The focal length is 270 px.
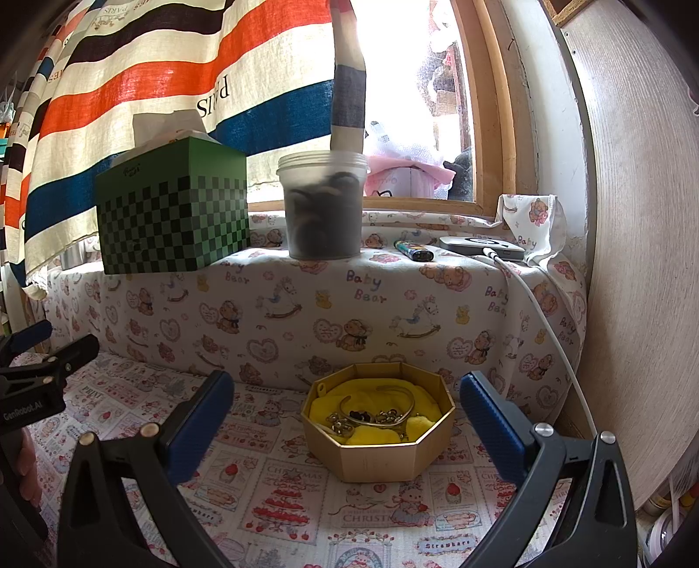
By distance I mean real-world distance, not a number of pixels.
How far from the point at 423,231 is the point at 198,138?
11.18 inches

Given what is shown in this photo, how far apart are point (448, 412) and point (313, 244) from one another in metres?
0.19

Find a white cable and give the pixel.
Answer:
(536, 305)

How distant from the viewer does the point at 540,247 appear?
254mm

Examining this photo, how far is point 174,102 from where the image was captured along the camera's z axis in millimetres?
267

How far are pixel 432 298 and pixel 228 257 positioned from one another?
214 millimetres

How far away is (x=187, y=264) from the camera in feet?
0.75

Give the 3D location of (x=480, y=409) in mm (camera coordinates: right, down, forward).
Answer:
(49, 43, 85)

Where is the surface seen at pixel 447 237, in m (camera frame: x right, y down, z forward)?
(0.122, -0.071, 0.308)

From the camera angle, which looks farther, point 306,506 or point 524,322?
point 524,322

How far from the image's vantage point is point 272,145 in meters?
0.28

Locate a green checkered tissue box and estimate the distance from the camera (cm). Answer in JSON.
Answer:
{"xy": [175, 219], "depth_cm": 21.3}

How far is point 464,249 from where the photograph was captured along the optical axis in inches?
10.27

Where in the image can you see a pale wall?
(634, 262)

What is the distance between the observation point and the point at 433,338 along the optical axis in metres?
0.24

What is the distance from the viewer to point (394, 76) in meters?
0.35

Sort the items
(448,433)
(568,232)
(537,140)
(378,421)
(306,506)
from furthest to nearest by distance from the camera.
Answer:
1. (537,140)
2. (568,232)
3. (378,421)
4. (448,433)
5. (306,506)

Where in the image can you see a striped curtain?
(153, 88)

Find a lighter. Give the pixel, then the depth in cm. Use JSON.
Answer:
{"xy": [413, 251], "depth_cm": 25.2}

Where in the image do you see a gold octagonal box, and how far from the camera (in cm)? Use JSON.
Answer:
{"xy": [385, 455], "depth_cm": 15.3}

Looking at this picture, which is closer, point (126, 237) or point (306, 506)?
point (306, 506)

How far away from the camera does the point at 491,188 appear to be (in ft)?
1.13
